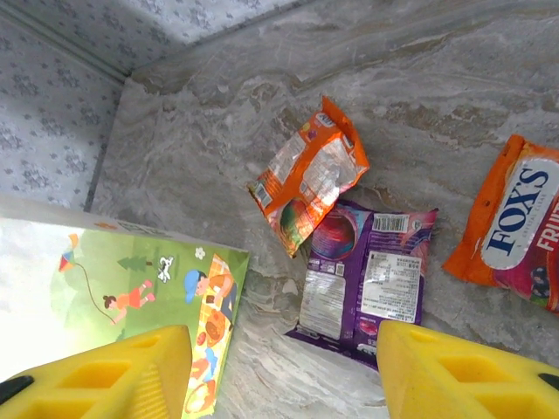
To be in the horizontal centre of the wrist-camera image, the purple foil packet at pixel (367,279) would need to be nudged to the left.
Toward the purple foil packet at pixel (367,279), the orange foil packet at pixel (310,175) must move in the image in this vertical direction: down.
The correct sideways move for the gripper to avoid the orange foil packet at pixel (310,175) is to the left.
